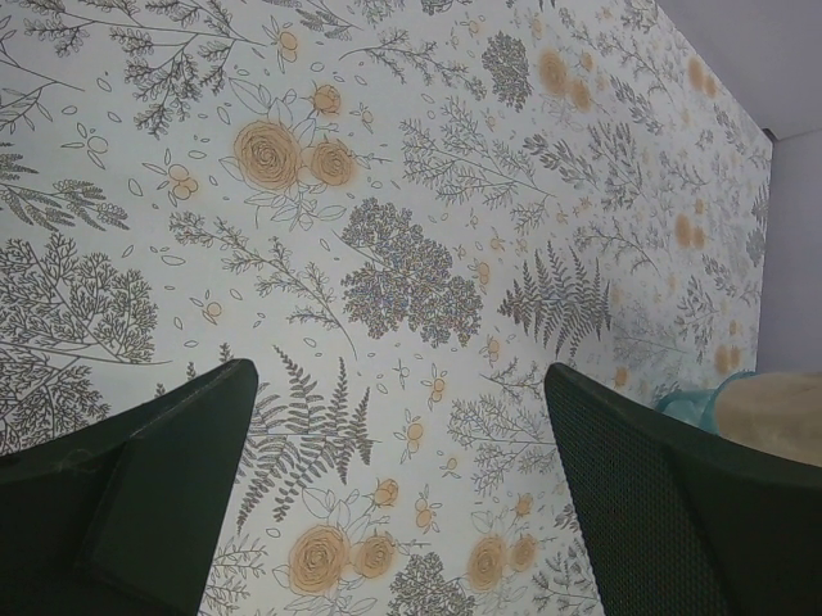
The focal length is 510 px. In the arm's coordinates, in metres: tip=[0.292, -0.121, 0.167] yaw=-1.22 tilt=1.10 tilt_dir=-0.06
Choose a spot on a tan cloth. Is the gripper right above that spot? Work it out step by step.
Tan cloth: pixel (768, 413)
Going straight down, the gripper lands at: (224, 363)
Gap right in the image ≈ 0.421 m
Gap up in the image ≈ -0.043 m
Image right, in the arm's axes = (cos(yaw), sin(yaw)) = (cos(-1.22), sin(-1.22)) = (0.344, -0.939)
Image up, in the arm's axes = (-sin(yaw), cos(yaw)) = (0.939, 0.344)
Move = gap right × image right + gap up × image up = 0.421 × (0.344, -0.939) + (-0.043) × (0.939, 0.344) = (0.104, -0.410) m
New position = tip + move = (0.292, -0.121) + (0.104, -0.410) = (0.396, -0.531) m
Distance to move = √(0.104² + (-0.410)²) = 0.423 m
Lined up (within 0.02 m)? 0.423 ≥ 0.02, so no
